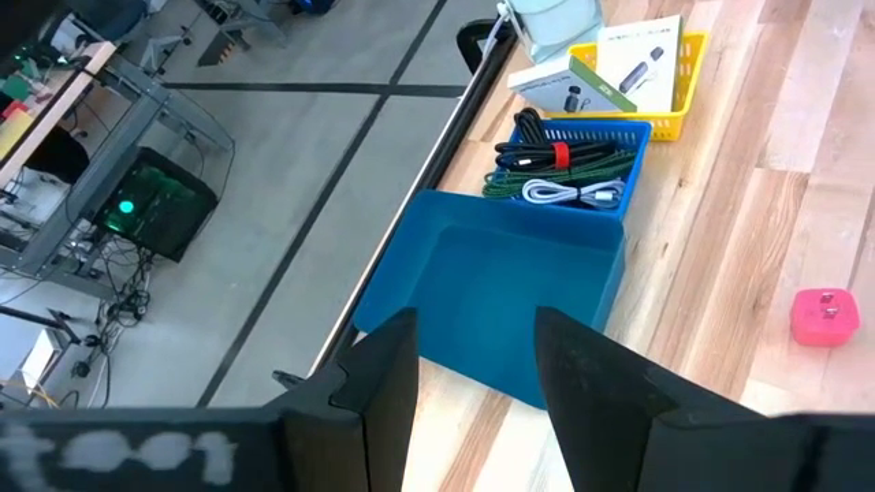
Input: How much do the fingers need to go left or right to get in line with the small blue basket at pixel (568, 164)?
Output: Right 12.6 cm
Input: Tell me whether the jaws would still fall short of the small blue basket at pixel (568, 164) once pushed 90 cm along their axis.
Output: No
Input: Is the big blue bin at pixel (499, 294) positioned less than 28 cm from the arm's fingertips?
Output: No
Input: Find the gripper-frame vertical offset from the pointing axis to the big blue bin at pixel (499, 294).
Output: Down 16.4 cm
